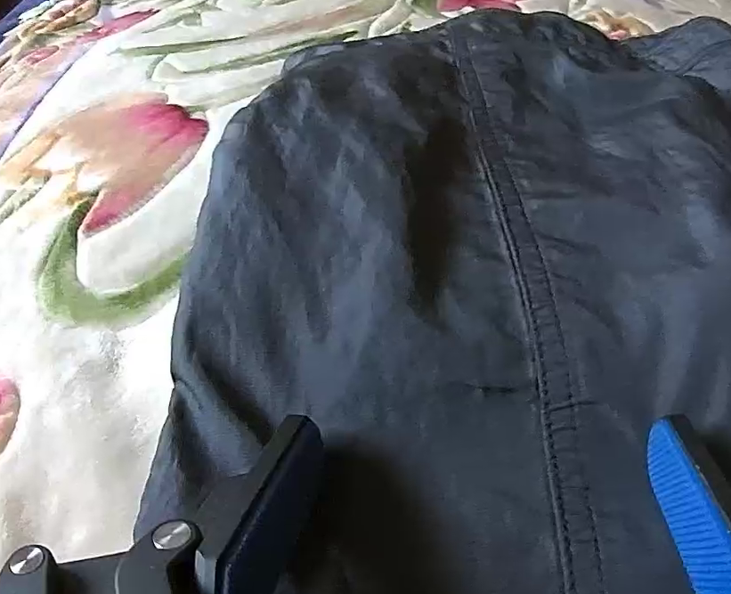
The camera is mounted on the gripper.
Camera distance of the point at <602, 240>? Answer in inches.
5.2
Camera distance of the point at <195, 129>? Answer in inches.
10.9
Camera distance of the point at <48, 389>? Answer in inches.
6.6
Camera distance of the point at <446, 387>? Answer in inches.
4.2
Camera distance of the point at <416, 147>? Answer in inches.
6.6
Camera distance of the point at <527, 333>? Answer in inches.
4.4
